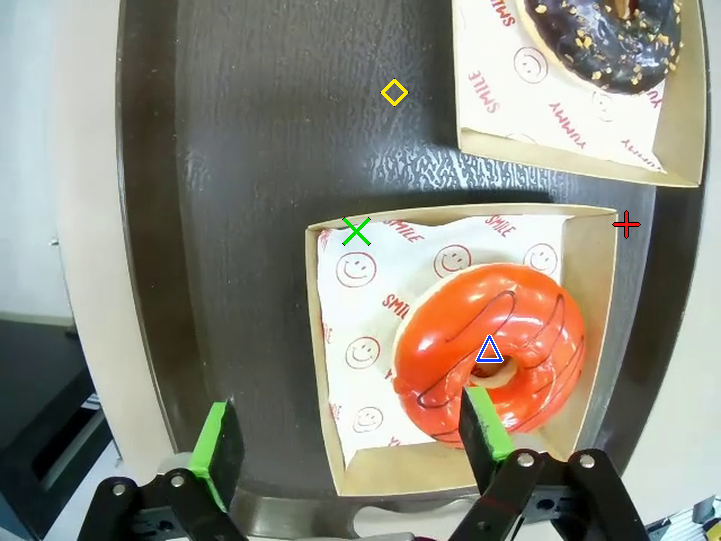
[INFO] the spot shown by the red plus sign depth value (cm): 18.5
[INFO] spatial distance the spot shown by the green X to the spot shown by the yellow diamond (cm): 6.4
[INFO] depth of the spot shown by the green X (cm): 17.8
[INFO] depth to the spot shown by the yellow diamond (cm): 16.7
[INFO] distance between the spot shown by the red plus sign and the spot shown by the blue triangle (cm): 10.9
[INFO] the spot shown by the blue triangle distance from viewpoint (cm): 16.2
